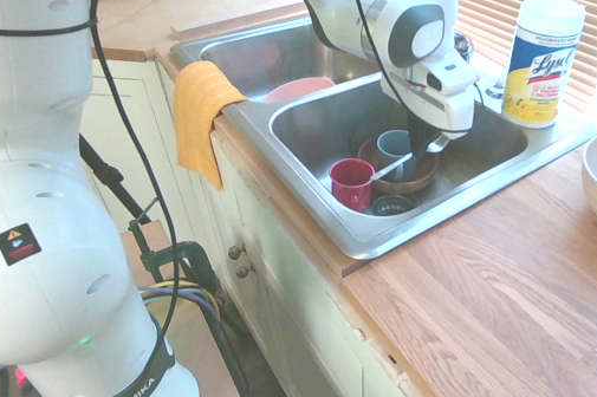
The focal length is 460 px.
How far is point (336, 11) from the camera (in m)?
0.621
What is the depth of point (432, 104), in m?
0.729
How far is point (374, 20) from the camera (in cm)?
58.7
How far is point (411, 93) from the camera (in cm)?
76.5
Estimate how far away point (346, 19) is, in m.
0.612
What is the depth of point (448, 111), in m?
0.690
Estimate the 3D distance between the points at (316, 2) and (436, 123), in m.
0.265
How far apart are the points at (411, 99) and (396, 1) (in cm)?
21.7
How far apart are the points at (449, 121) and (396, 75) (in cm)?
14.2
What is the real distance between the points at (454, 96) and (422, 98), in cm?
7.3
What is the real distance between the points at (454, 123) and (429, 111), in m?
0.059
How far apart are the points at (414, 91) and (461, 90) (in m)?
0.098
